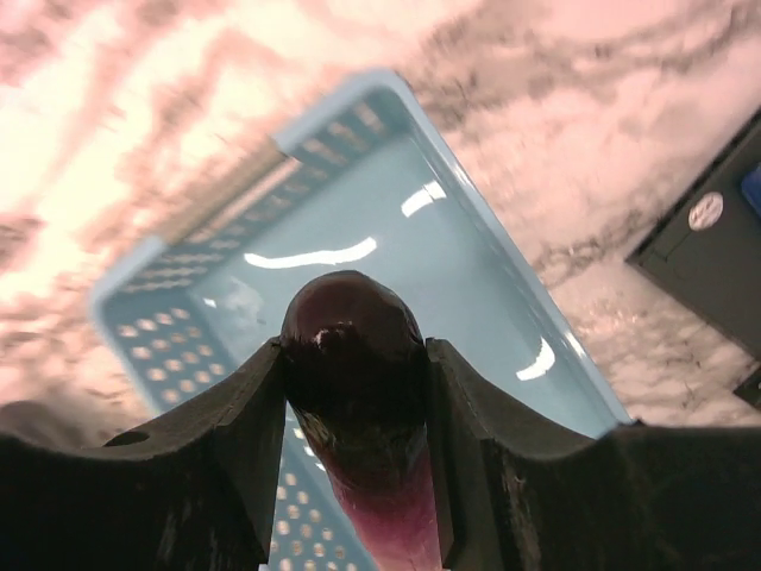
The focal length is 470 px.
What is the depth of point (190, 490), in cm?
6.5
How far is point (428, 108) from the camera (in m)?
0.288
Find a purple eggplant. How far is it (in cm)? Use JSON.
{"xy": [352, 344], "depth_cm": 12.0}
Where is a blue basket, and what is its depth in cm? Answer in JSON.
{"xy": [358, 187], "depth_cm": 29.9}
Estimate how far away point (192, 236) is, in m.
0.246
